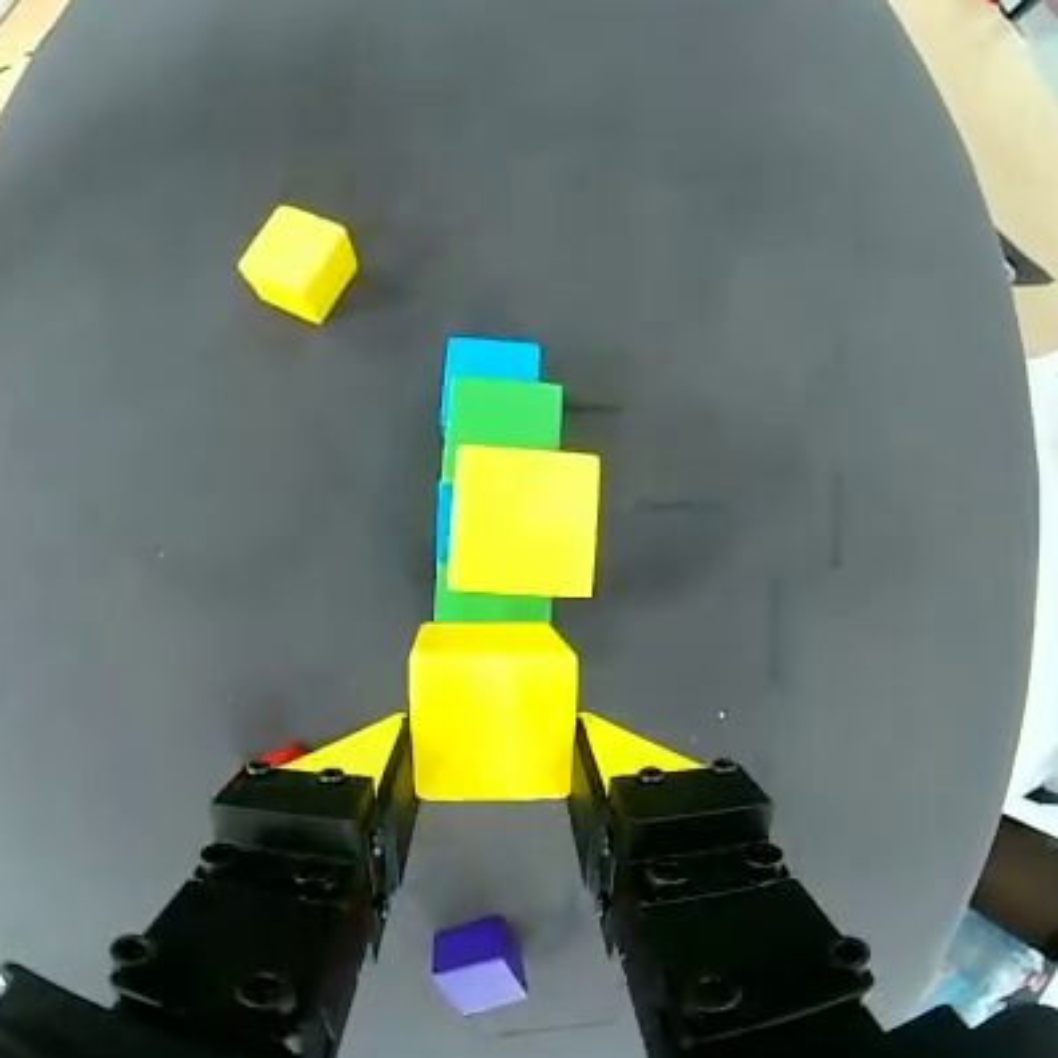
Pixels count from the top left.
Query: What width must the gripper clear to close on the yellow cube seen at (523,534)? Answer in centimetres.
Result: 2.8 cm
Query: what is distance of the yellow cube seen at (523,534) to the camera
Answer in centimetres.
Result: 11.2 cm
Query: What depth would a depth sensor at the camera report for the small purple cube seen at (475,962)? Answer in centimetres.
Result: 17.0 cm
